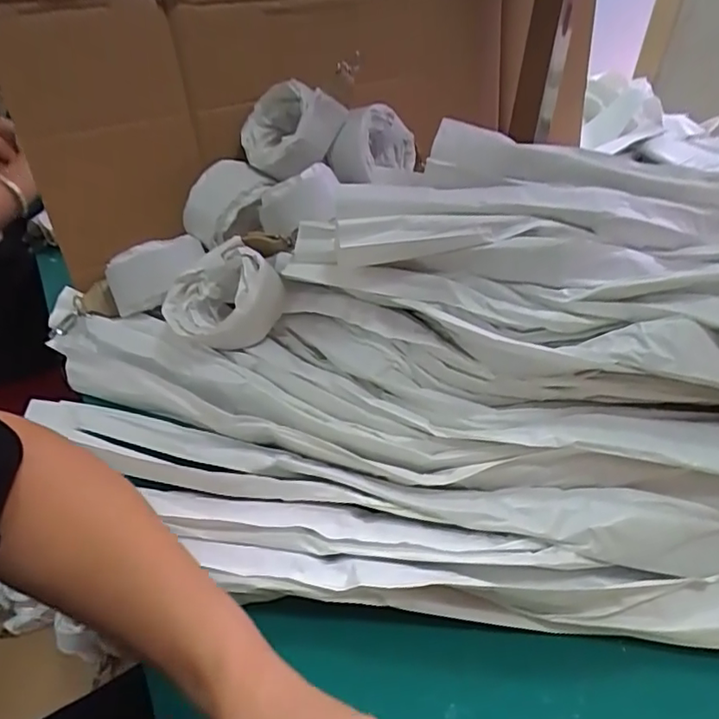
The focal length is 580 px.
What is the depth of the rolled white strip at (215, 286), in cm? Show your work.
Endpoints: (178, 334), (259, 253)
Real size ~ 10.9 cm
Apparent size = sqrt((259 - 178)**2 + (334 - 253)**2) = 115 px
Distance = focal length * real size / apparent size = 580 * 10.9 / 115 = 55.0 cm
